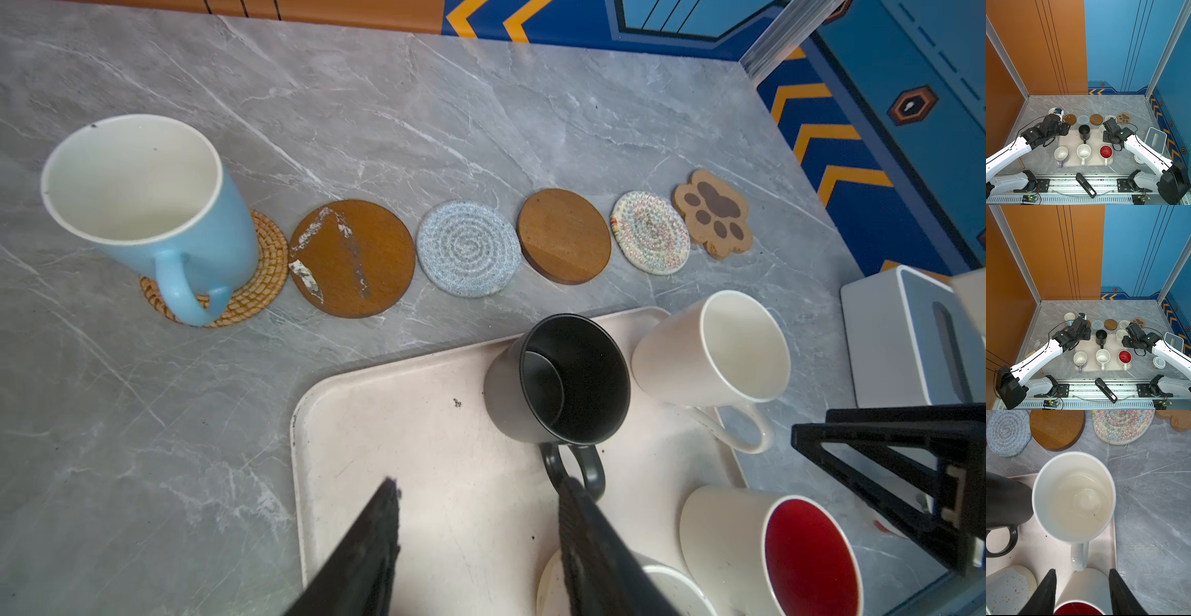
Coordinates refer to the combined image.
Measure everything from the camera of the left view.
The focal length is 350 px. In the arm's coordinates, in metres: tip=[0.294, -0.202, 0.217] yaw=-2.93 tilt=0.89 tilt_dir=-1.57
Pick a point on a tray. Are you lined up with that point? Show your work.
Tray: at (394, 426)
Going straight down, the gripper lands at: (414, 474)
Gap right in the picture: about -0.018 m
Gap up in the picture: about 0.032 m
Picture right, in the arm's axes = (cos(yaw), sin(yaw)) = (cos(-2.93), sin(-2.93)) = (-0.978, -0.210)
Picture up, in the arm's axes = (-sin(yaw), cos(yaw)) = (0.210, -0.978)
Move = gap right * picture right + gap up * picture up = -0.018 * (-0.978, -0.210) + 0.032 * (0.210, -0.978) = (0.024, -0.028) m
Goal = tip + move = (0.294, -0.202) + (0.024, -0.028) = (0.318, -0.230) m
Distance to move = sqrt(0.024^2 + (-0.028)^2) = 0.037 m
Lined up (within 0.02 m)? 0.037 >= 0.02, so no
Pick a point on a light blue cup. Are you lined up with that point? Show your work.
Light blue cup: at (155, 213)
Going straight down, the gripper lands at: (414, 474)
Gap right in the picture: about -0.201 m
Gap up in the picture: about 0.166 m
Picture right, in the arm's axes = (cos(yaw), sin(yaw)) = (cos(-2.93), sin(-2.93)) = (-0.978, -0.210)
Picture up, in the arm's axes = (-sin(yaw), cos(yaw)) = (0.210, -0.978)
Move = gap right * picture right + gap up * picture up = -0.201 * (-0.978, -0.210) + 0.166 * (0.210, -0.978) = (0.231, -0.120) m
Goal = tip + move = (0.294, -0.202) + (0.231, -0.120) = (0.525, -0.322) m
Distance to move = sqrt(0.231^2 + (-0.120)^2) = 0.260 m
Lined up (within 0.02 m)? 0.260 >= 0.02, so no
